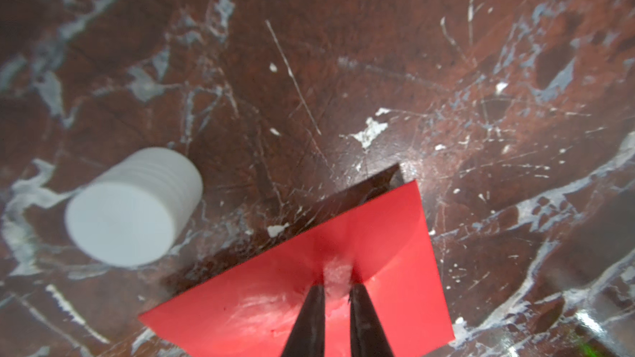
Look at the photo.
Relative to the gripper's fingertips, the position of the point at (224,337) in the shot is lower.
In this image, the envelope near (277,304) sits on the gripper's left.
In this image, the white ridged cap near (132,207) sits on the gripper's left.
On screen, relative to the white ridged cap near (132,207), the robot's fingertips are lower.
